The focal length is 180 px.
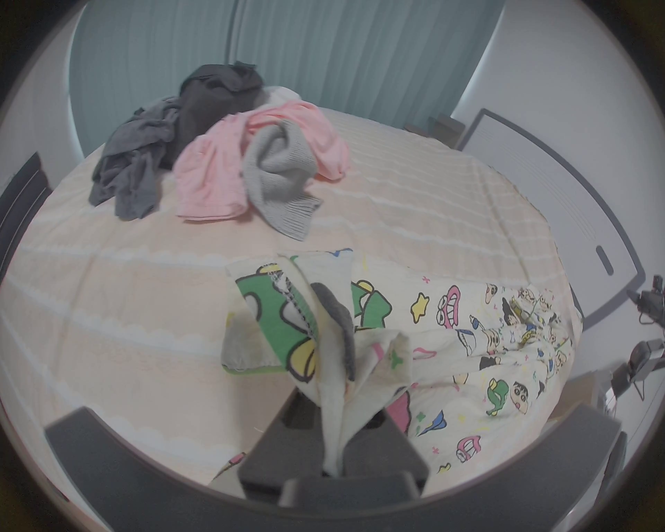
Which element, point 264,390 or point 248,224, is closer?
point 264,390

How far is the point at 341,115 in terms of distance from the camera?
776 millimetres

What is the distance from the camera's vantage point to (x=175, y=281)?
12.9cm

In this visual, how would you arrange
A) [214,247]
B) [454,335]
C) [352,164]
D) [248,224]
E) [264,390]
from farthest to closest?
1. [352,164]
2. [248,224]
3. [214,247]
4. [454,335]
5. [264,390]

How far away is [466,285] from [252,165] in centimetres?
27.5

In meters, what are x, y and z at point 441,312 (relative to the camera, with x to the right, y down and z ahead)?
(0.105, 0.045, 0.153)

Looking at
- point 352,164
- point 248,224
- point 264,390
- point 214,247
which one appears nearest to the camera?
point 264,390

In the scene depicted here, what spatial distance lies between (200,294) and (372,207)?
251 mm

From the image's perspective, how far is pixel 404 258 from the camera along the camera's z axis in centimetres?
21.8

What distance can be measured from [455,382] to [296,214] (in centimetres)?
23.5

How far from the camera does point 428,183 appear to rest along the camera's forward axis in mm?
423

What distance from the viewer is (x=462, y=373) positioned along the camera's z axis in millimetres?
114

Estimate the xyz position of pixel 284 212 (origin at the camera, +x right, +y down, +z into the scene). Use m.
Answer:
(-0.056, -0.062, 0.202)

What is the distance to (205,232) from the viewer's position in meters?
0.17

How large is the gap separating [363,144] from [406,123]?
4.105 ft

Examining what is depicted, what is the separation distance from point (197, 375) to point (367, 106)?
5.317 ft

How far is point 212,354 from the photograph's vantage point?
0.11 m

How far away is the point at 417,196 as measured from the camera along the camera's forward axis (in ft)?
1.13

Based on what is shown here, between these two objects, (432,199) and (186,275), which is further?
(432,199)

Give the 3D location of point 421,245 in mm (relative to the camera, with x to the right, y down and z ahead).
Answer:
(130, -29, 244)

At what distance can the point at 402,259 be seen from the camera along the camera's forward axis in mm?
217

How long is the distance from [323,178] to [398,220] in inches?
5.53

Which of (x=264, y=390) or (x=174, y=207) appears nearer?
(x=264, y=390)
